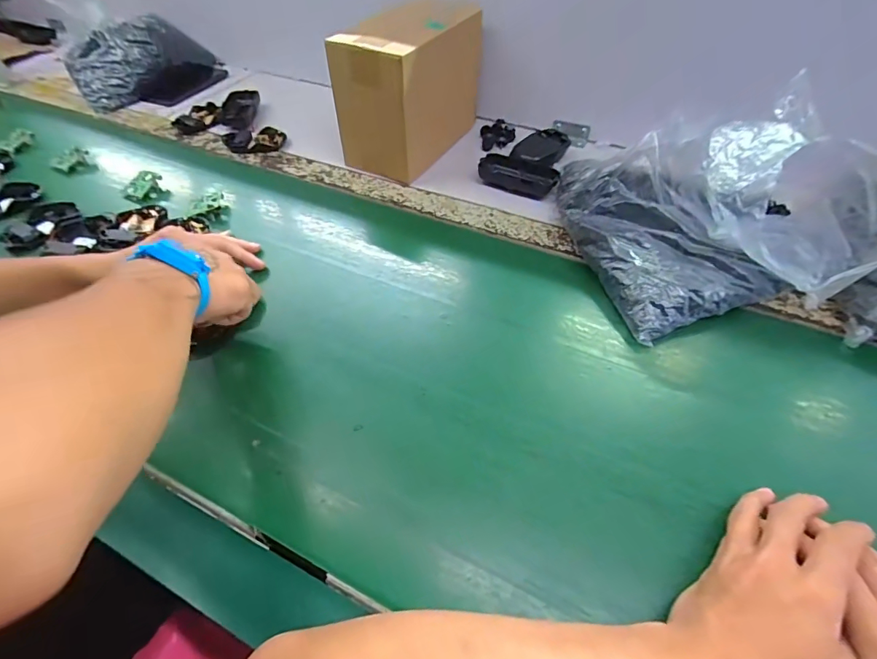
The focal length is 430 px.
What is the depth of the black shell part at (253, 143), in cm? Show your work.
Edge pixels: (225, 145), (287, 137)
Physical size: about 10.0 cm
Apparent size = sqrt((287 - 225)^2 + (145 - 137)^2) = 63 px
Depth = focal length * physical size / apparent size = 430 * 10.0 / 63 = 68.3 cm
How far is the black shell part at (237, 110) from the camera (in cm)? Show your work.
Edge pixels: (220, 109), (258, 109)
Physical size: about 6.6 cm
Apparent size = 258 - 220 = 38 px
Depth = focal length * physical size / apparent size = 430 * 6.6 / 38 = 74.7 cm
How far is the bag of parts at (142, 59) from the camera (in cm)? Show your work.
Edge pixels: (76, 87), (207, 49)
Physical size: about 25.3 cm
Apparent size = sqrt((207 - 76)^2 + (87 - 49)^2) = 136 px
Depth = focal length * physical size / apparent size = 430 * 25.3 / 136 = 80.0 cm
